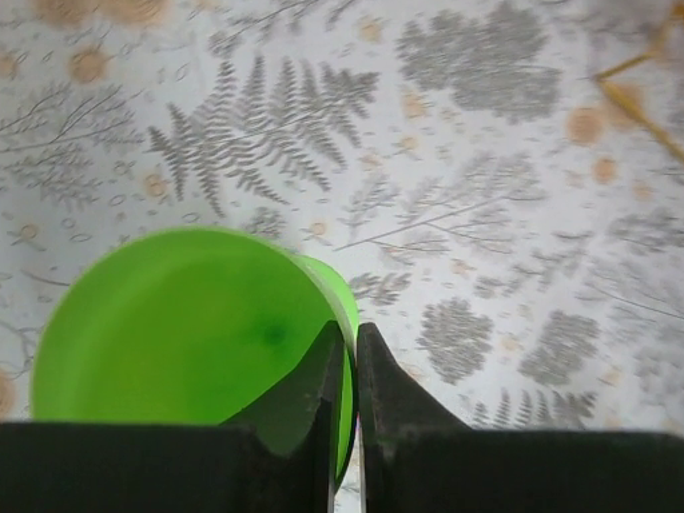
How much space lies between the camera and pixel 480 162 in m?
0.381

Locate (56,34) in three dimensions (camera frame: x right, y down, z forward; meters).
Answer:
(-0.172, -0.134, 0.318)

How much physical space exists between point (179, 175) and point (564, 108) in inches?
11.35

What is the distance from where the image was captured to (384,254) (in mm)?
366

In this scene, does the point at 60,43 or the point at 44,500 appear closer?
the point at 44,500

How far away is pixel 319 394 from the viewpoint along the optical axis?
3.64 inches

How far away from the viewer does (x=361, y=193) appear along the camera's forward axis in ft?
1.186

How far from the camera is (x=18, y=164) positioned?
1.033 feet

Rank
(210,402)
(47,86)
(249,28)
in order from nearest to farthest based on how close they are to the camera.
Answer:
(210,402), (47,86), (249,28)

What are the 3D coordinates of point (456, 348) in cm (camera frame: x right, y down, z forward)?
(8.4, 6.8, 37.9)

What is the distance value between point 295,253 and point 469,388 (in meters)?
0.164

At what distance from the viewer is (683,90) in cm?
42.0

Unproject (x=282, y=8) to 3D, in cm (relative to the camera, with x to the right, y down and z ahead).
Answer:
(-3.9, -16.4, 34.8)

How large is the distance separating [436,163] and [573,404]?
0.722ft

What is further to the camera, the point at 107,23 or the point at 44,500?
the point at 107,23

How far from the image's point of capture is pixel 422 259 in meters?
0.372

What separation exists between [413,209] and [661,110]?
232 millimetres

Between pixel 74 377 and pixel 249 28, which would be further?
pixel 249 28

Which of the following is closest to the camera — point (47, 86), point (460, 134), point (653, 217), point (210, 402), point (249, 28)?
point (210, 402)

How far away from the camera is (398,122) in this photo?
36.7 centimetres

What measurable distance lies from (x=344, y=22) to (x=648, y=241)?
29.6 centimetres

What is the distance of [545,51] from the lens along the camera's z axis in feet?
1.284
